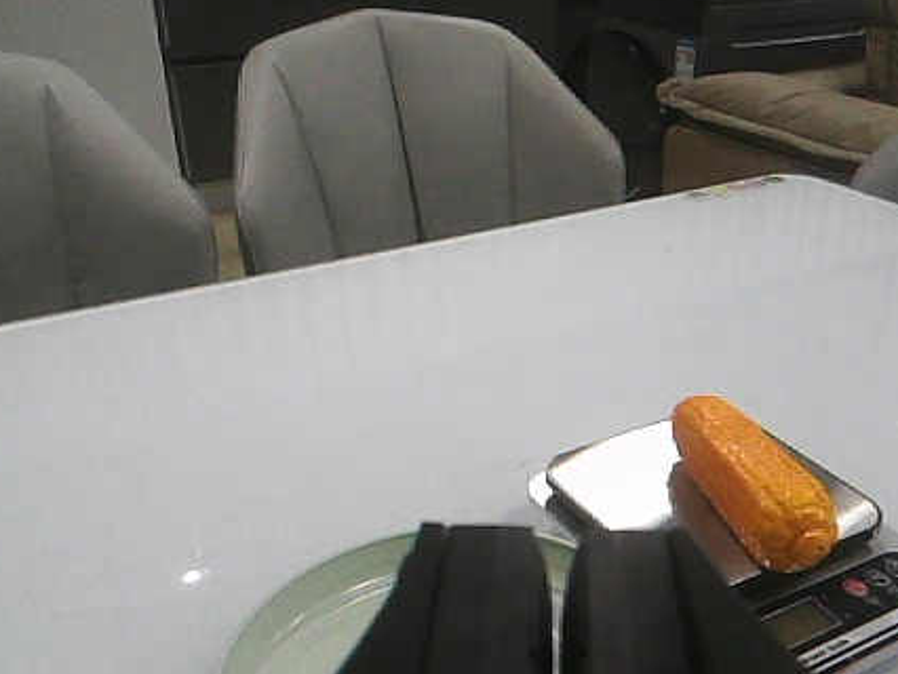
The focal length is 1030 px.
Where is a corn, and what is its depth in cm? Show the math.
Position in the image: (776, 508)
Opposite edges: (718, 512), (783, 448)
Apparent size = sqrt((783 - 718)^2 + (512 - 448)^2) = 91 px
Actual size: about 4.5 cm
Depth = focal length * actual size / apparent size = 1030 * 4.5 / 91 = 50.9 cm
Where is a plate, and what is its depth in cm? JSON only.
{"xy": [294, 645], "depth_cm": 47.5}
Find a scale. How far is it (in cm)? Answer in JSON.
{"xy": [846, 613], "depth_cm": 48.6}
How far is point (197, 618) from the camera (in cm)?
51.5
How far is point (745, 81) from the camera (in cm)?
199.7
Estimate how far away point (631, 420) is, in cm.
69.3
